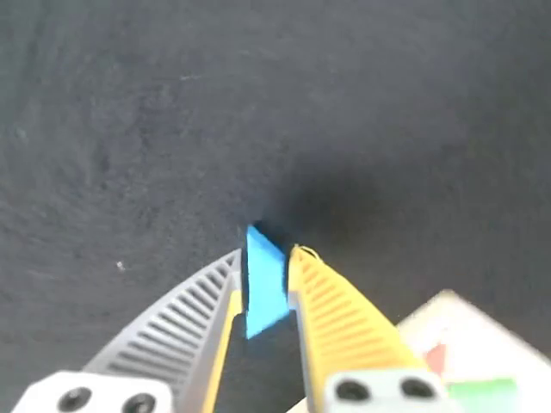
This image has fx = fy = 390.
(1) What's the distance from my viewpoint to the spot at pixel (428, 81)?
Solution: Approx. 10.3 cm.
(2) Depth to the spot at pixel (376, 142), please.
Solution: Approx. 11.2 cm.
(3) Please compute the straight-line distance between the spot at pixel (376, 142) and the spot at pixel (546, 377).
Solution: Approx. 12.6 cm.
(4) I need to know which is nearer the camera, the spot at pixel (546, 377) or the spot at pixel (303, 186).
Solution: The spot at pixel (303, 186).
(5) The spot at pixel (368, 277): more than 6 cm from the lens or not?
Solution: Yes.
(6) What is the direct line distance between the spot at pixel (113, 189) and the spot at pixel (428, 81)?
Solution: Approx. 9.6 cm.
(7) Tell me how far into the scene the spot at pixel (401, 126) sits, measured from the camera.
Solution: Approx. 10.9 cm.
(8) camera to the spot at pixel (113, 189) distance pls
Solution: Approx. 12.1 cm.
